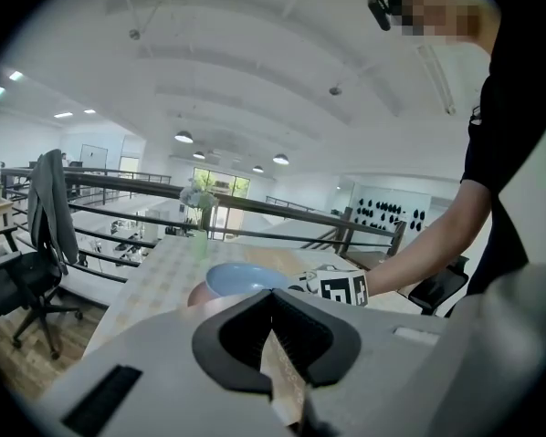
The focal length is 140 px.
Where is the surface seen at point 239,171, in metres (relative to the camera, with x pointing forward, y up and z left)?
(5.873, 2.072, 1.475)

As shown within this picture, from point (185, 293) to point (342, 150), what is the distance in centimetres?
437.6

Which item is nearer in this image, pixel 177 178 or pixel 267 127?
pixel 267 127

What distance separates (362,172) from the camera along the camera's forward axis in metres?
3.026

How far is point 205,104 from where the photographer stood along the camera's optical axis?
2921mm

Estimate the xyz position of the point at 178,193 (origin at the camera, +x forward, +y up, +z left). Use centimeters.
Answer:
(70.3, 14.4, 54.5)

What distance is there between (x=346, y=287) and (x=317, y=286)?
54mm

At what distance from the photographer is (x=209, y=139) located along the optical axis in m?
4.564

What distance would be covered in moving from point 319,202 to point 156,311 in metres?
4.503

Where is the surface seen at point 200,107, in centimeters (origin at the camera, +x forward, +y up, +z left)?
(300.7, 314.5, 203.1)

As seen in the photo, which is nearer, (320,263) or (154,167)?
(320,263)

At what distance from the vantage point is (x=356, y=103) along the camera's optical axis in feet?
7.388

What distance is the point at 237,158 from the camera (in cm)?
558.3

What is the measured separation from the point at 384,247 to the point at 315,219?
203.7 centimetres

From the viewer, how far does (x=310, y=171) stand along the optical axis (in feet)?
14.912

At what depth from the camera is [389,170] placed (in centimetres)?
242.3

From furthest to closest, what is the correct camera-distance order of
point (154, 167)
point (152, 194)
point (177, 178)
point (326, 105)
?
1. point (177, 178)
2. point (154, 167)
3. point (326, 105)
4. point (152, 194)

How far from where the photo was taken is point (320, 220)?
1.117m

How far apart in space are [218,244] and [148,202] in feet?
15.862

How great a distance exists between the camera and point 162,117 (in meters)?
3.138

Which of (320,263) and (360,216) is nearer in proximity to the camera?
(320,263)

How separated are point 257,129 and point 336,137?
2.435 m

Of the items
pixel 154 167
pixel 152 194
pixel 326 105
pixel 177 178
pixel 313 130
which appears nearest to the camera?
pixel 152 194
